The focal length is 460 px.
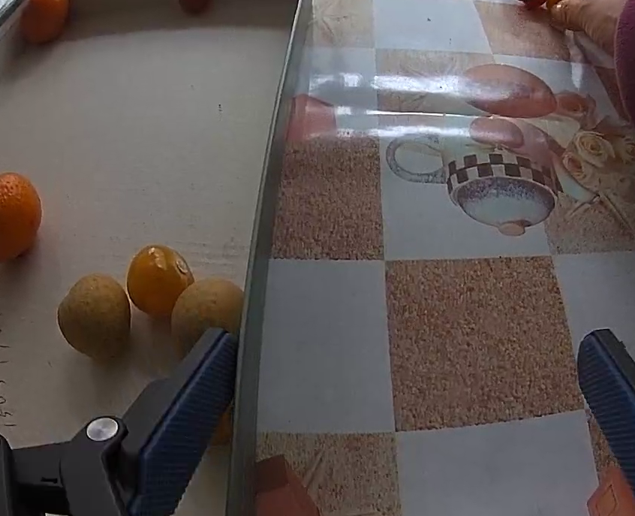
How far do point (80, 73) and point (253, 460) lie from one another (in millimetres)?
222

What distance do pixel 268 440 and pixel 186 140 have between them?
12.9 centimetres

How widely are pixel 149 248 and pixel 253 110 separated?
90 millimetres

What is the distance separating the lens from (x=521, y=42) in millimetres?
230

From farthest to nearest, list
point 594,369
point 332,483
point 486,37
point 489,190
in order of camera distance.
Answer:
1. point 486,37
2. point 489,190
3. point 332,483
4. point 594,369

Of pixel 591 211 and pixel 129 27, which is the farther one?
pixel 129 27

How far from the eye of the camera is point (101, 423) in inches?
3.15

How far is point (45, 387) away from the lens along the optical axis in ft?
0.468

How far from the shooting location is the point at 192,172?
0.188 m

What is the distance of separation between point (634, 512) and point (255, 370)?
13.4cm

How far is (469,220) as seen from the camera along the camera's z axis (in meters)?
0.173

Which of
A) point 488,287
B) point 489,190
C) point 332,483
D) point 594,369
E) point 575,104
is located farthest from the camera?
point 575,104

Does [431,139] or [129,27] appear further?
[129,27]

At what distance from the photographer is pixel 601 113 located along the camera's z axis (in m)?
0.201

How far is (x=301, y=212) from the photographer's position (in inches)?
7.01

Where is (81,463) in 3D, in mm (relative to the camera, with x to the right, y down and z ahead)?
(-43, 36, 69)

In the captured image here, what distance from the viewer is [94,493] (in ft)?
0.204

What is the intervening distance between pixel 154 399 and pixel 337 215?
0.352ft

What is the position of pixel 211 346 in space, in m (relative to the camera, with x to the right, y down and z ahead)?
(-0.026, 0.022, 0.110)

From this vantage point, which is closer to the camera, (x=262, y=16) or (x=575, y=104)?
(x=575, y=104)

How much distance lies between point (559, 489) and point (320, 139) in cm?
16.5

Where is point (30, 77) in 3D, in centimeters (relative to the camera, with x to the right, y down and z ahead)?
(-18.3, -10.1, 23.1)

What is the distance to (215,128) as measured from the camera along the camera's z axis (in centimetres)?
19.9
